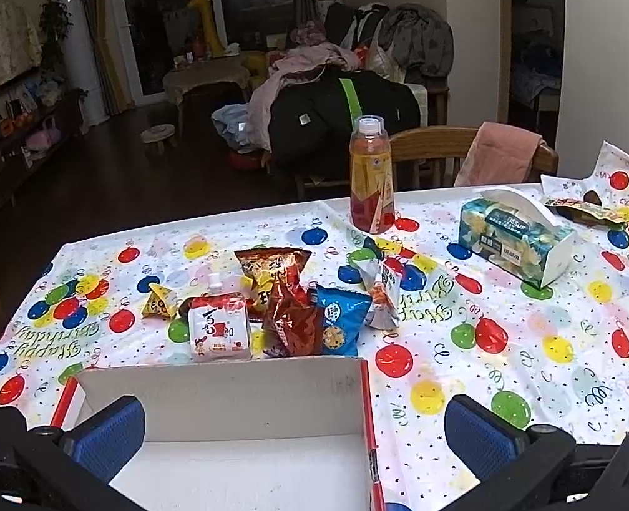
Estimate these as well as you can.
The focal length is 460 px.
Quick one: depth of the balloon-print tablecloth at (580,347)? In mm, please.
Around 502 millimetres
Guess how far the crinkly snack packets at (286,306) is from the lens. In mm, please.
Around 522 millimetres
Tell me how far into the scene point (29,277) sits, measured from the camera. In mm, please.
Around 2087 millimetres
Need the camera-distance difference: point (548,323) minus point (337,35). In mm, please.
Around -3170 millimetres
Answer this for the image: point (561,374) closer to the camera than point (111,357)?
Yep
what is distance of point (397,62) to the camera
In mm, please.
Around 2127 millimetres
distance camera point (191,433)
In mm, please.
Around 438 millimetres
